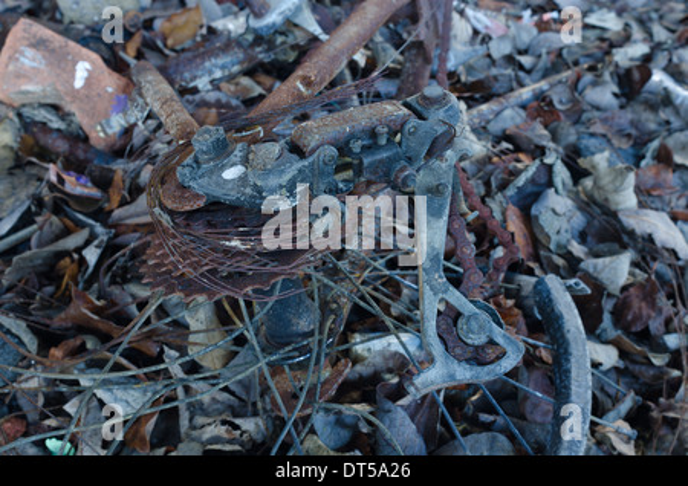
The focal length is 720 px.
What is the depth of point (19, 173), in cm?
43.0
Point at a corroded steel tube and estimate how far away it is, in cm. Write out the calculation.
Position in the image: (164, 101)
Opposite edges: (136, 63), (190, 138)
Span in the image = sqrt((190 - 136)^2 + (138 - 63)^2) = 92 px
Real span: about 4.4 cm
Distance = focal length * real span / span in the image = 720 * 4.4 / 92 = 34.4 cm
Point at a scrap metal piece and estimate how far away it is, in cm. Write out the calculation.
Position in the image: (453, 297)
Opposite edges: (428, 162), (465, 382)
Span in the image = sqrt((465 - 428)^2 + (382 - 162)^2) = 223 px
Real span: about 9.7 cm
Distance = focal length * real span / span in the image = 720 * 9.7 / 223 = 31.3 cm
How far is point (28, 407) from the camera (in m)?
0.358
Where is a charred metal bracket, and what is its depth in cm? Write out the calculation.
Position in the image: (346, 162)
Opposite edges: (202, 129), (520, 343)
Span in the image = sqrt((520 - 202)^2 + (343 - 129)^2) = 383 px
Real span: about 15.6 cm
Distance = focal length * real span / span in the image = 720 * 15.6 / 383 = 29.3 cm
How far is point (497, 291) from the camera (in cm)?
38.4
